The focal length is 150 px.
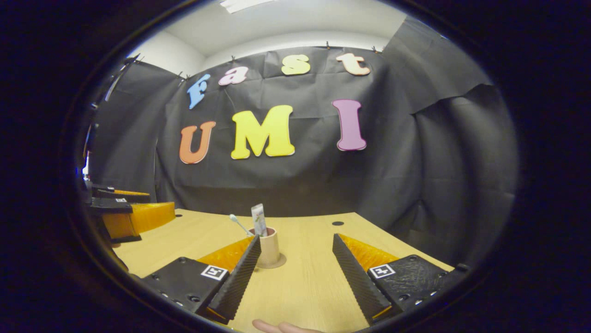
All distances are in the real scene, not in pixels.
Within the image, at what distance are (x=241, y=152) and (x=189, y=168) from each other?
42.8 cm

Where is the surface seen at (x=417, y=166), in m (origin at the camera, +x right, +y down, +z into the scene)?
(0.656, -0.026, 0.609)

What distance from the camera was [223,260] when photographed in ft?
0.28

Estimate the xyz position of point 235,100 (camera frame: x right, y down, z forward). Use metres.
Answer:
(-0.405, -0.518, 0.806)

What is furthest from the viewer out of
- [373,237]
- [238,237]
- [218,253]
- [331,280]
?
[238,237]

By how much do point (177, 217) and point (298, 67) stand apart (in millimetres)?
1341

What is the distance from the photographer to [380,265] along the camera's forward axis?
0.07m

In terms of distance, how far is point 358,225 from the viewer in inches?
21.96

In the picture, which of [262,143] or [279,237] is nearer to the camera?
[279,237]

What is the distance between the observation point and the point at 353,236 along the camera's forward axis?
1.498 feet

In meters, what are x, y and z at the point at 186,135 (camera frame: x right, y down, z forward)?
(-0.808, -0.287, 0.824)

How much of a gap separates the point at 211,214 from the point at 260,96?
0.89 m

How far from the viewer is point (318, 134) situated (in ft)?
2.34

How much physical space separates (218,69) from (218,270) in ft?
4.78

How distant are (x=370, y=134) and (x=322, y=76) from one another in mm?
527

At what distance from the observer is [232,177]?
777 mm

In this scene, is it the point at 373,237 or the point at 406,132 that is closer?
the point at 373,237

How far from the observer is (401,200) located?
0.64m

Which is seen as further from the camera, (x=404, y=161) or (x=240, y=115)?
(x=240, y=115)

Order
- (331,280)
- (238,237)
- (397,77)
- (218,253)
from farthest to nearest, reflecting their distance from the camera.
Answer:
(397,77) → (238,237) → (331,280) → (218,253)

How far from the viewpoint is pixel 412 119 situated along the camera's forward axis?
0.62 meters

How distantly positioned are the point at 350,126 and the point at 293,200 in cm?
51.8

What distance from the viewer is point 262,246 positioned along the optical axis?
0.30m
